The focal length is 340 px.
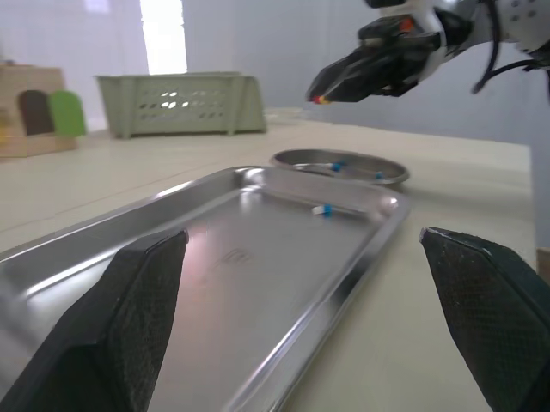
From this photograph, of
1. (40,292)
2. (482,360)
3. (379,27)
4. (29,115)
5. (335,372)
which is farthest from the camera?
(29,115)

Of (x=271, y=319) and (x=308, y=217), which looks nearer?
(x=271, y=319)

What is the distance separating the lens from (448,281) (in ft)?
0.28

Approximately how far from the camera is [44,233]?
0.29 meters

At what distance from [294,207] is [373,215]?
0.08m

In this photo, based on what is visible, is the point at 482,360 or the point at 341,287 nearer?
the point at 482,360

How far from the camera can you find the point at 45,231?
29.2 cm

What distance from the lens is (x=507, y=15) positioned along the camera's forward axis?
302 mm

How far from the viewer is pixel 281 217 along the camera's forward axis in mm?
326

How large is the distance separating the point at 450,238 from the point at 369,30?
27.6 centimetres

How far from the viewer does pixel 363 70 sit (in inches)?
11.91

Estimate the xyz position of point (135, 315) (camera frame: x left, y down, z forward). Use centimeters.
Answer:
(2.8, 2.1, 6.5)

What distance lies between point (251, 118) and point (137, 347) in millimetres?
676

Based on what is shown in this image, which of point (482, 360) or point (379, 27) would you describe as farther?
point (379, 27)

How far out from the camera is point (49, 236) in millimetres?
246

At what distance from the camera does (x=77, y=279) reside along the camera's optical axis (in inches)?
9.31

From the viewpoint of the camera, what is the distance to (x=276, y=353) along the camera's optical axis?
174 millimetres

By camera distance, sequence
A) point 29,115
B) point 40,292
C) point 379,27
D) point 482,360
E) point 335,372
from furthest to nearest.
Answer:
point 29,115, point 379,27, point 40,292, point 335,372, point 482,360

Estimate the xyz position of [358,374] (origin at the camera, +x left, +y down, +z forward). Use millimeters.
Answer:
(-37, 79, 157)

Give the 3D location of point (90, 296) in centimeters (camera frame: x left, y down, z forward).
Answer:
(3.6, 1.7, 6.3)

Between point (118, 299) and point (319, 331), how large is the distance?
0.12 meters

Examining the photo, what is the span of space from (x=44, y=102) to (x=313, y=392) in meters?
0.63

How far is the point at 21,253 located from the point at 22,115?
432 millimetres
